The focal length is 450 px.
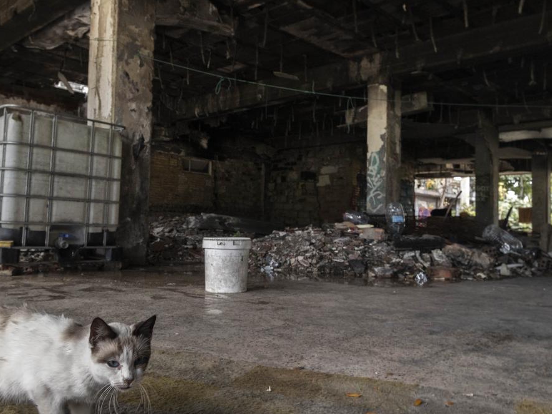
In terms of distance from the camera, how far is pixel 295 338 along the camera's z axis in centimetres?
301

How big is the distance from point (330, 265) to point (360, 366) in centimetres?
547

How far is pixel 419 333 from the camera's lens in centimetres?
328

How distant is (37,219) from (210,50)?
5985 mm

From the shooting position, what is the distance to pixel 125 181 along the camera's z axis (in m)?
7.09

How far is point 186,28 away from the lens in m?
9.05

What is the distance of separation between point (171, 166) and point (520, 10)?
35.6 feet

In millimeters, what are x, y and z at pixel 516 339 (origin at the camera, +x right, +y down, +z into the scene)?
(1698, 937, 3229)

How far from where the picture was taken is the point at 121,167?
23.2 ft

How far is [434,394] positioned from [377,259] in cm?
611

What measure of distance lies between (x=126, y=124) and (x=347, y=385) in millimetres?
6023

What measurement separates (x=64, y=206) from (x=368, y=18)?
648 cm

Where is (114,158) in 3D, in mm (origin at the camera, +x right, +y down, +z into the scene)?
(-2445, -731, 6677)

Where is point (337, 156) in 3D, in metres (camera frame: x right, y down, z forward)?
(2.28, -1.86, 16.68)

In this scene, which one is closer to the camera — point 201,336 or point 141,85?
point 201,336

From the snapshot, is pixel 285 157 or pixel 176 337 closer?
pixel 176 337

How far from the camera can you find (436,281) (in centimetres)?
729

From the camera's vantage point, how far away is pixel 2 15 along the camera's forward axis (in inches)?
328

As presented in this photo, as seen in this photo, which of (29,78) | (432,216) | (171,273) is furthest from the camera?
(432,216)

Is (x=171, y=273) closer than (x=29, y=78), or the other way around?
(x=171, y=273)

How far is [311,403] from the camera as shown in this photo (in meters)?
1.93

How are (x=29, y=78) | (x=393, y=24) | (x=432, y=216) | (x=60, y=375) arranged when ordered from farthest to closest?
1. (x=432, y=216)
2. (x=29, y=78)
3. (x=393, y=24)
4. (x=60, y=375)

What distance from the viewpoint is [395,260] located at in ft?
26.1
